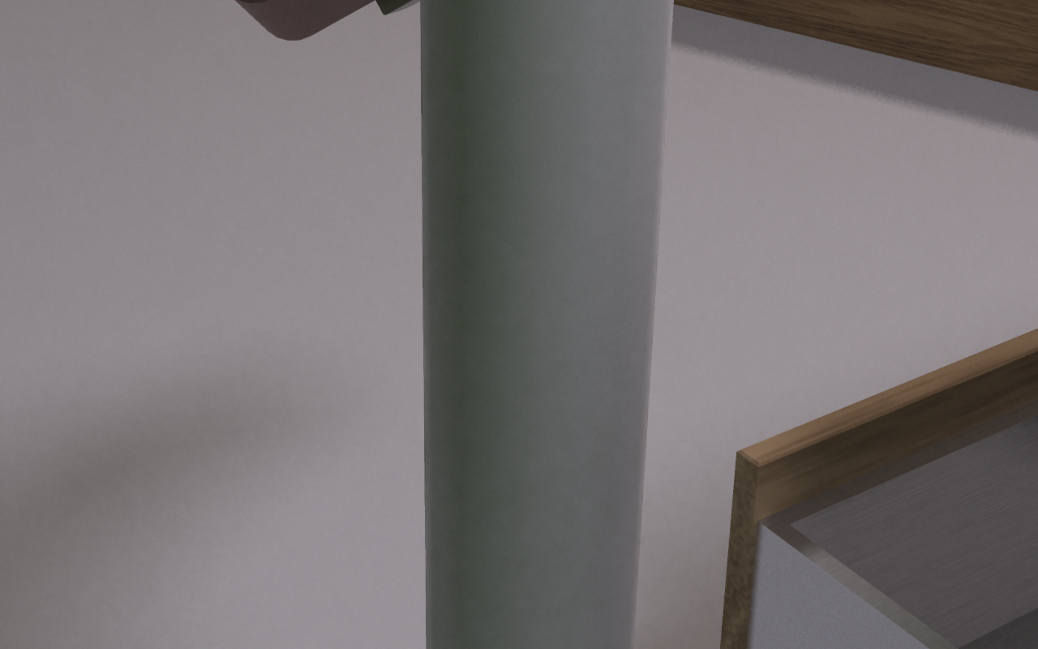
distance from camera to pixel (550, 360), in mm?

That's 447 mm.

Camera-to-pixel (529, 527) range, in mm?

Its depth is about 471 mm.

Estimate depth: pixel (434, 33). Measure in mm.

Roughly 420 mm.

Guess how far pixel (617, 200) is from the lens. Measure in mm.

Roughly 431 mm.

